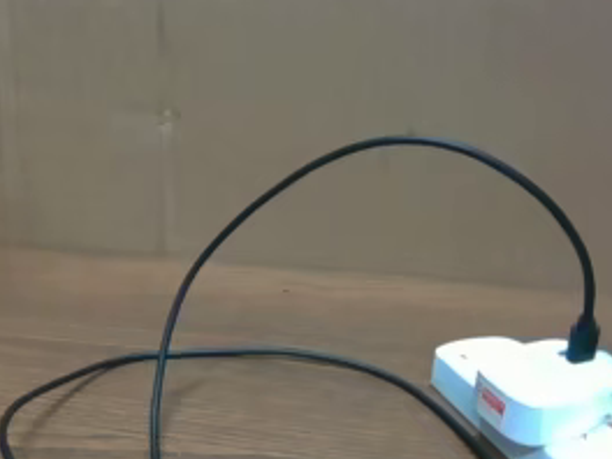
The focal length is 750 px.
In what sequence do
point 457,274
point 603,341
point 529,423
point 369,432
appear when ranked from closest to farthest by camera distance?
1. point 529,423
2. point 369,432
3. point 603,341
4. point 457,274

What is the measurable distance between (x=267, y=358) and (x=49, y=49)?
312 mm

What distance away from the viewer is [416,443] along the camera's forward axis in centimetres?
42.4

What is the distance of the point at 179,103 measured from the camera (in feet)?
1.99

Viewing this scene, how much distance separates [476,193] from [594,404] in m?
0.25

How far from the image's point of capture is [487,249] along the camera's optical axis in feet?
2.05

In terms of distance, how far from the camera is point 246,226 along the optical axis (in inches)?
24.90

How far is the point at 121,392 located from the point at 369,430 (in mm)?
150

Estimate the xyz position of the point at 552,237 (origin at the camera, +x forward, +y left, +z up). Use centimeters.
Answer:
(61.9, -18.5, -0.8)

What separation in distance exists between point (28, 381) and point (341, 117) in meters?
0.31

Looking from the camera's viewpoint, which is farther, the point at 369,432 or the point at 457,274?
the point at 457,274

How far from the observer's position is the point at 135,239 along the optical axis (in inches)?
25.40

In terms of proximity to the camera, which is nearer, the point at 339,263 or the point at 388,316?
the point at 388,316

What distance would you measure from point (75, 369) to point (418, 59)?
0.33 m

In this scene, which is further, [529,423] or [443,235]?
[443,235]

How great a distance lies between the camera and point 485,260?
0.63 metres

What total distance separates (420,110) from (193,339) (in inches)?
9.58

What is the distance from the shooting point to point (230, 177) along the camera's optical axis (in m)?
0.62

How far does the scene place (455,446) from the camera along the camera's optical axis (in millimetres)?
425

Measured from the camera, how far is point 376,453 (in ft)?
1.35

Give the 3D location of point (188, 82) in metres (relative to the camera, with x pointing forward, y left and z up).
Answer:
(0.600, 0.094, 0.116)

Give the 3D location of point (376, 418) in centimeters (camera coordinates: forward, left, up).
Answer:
(44.3, -4.0, -11.0)

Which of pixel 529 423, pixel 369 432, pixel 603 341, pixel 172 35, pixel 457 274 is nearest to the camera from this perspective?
pixel 529 423
